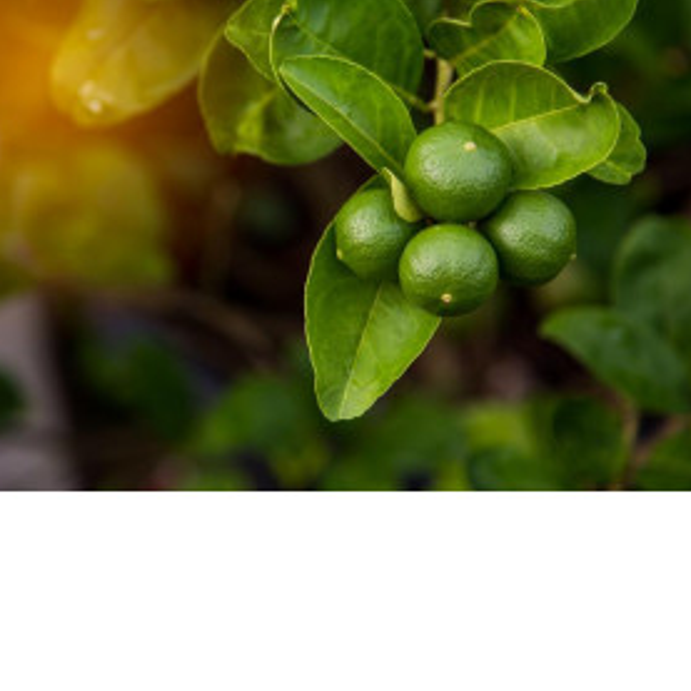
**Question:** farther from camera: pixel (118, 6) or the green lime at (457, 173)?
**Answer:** pixel (118, 6)

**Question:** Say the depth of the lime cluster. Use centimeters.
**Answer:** 70.8

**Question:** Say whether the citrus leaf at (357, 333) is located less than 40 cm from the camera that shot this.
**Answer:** nope

